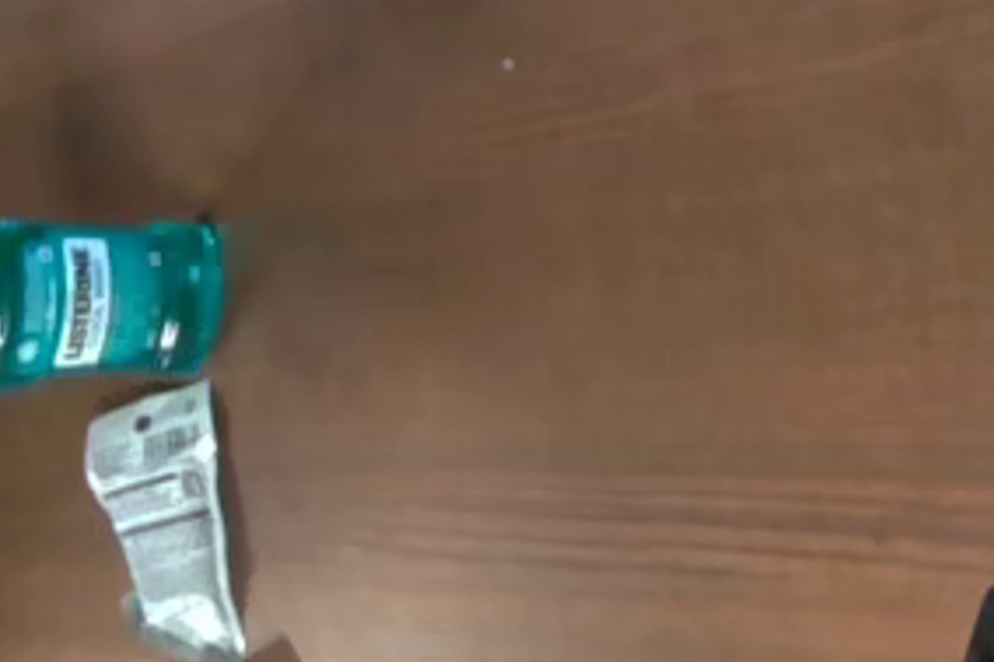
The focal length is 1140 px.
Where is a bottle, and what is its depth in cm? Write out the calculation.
Pixel: (57, 299)
Edges: (40, 225), (40, 380)
Size in pixels = 380 - 225 = 155 px
True size ≈ 6.8 cm
Depth = focal length * true size / size in pixels = 1140 * 6.8 / 155 = 50.0 cm
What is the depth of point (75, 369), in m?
0.517
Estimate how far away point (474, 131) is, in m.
0.493
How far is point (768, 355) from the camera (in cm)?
41.6
